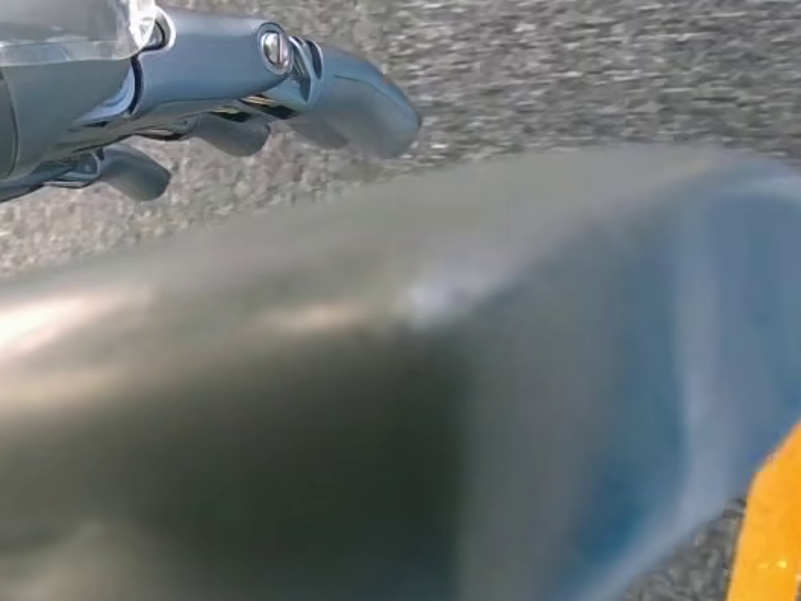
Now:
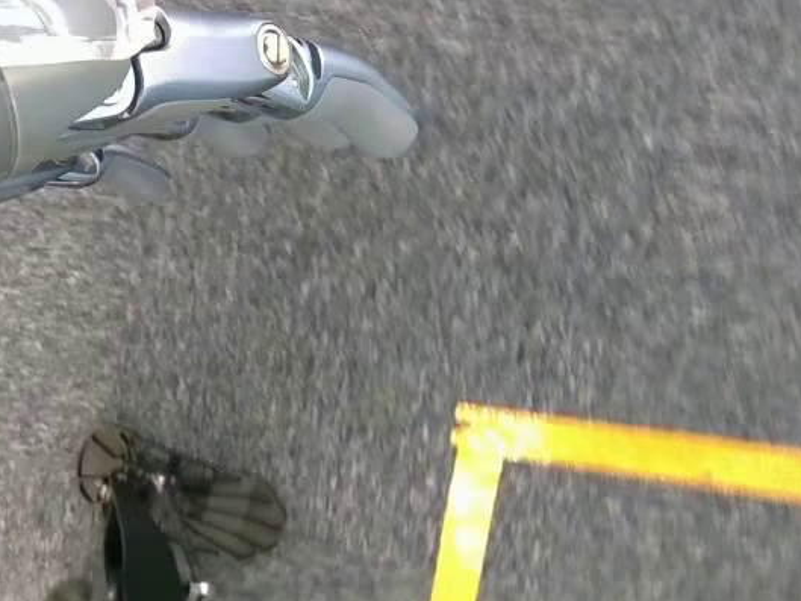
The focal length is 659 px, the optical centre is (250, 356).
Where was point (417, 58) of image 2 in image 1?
out of view
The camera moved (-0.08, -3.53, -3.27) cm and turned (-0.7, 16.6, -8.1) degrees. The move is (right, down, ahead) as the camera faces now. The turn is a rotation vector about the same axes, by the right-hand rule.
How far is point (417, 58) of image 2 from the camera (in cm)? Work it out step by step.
Same point in image 1: out of view, so can't triangulate
Depth by eye ~ 33.0 cm
